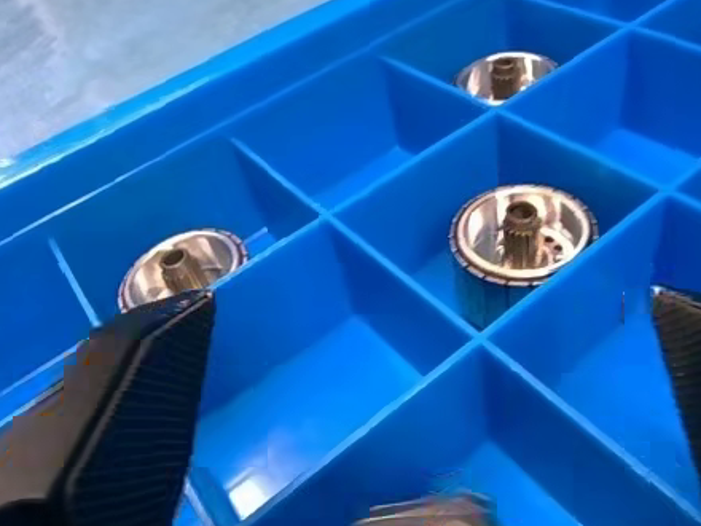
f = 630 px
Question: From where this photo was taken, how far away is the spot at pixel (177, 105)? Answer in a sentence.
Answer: The camera is separated from the spot at pixel (177, 105) by 17.0 cm.

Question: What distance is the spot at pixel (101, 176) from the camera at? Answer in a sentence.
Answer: The z-distance from the camera to the spot at pixel (101, 176) is 16.7 cm.

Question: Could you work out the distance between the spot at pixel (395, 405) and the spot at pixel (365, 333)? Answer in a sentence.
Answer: The distance from the spot at pixel (395, 405) to the spot at pixel (365, 333) is 5.9 cm.

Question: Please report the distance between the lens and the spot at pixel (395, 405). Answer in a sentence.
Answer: The spot at pixel (395, 405) sits 11.8 cm from the camera.

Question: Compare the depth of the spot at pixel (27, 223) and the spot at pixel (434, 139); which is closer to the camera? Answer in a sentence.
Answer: Weighing the spot at pixel (27, 223) against the spot at pixel (434, 139) for camera distance, the nearer is the spot at pixel (27, 223).

